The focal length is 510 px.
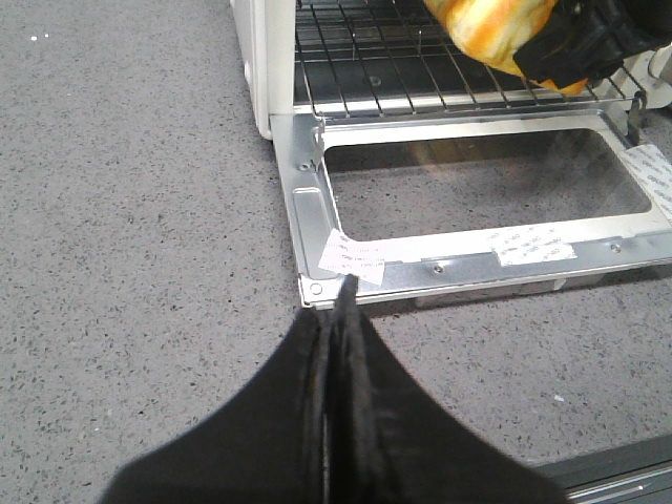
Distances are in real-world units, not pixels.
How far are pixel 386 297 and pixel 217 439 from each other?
0.752 feet

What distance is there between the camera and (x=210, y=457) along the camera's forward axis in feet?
0.20

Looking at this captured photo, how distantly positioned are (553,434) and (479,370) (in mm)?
49

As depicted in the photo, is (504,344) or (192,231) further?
(192,231)

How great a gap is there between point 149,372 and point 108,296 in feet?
0.19

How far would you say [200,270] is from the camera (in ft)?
1.08

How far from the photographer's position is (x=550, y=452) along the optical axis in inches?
10.71

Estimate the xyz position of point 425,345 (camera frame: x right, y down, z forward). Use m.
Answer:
(0.053, 0.070, 0.307)

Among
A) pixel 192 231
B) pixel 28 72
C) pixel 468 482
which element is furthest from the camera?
pixel 28 72

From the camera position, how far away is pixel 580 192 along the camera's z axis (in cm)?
40.5

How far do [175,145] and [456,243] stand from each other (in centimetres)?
23.1

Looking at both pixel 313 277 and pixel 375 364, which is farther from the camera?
pixel 313 277

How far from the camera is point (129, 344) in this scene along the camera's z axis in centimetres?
29.3

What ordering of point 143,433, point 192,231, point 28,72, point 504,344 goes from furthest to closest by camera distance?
point 28,72
point 192,231
point 504,344
point 143,433

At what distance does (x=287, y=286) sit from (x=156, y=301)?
0.259ft

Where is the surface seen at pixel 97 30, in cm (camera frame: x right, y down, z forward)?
(-23.3, -19.2, 50.4)

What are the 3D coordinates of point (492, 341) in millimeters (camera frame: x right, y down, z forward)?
(94, 68, 312)

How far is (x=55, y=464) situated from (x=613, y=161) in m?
0.41

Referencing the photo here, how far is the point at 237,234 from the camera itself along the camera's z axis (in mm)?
351

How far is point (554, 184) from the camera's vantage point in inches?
16.13

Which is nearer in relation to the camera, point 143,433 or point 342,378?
point 342,378

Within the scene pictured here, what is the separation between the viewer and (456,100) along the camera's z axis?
406 mm

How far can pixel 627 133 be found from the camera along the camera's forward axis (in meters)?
0.40
